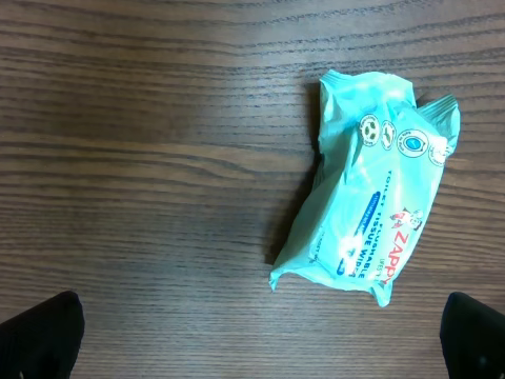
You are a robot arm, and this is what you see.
the teal packet seen at (388, 141) from fingertips, gripper axes = 62mm right, 23mm up, 81mm forward
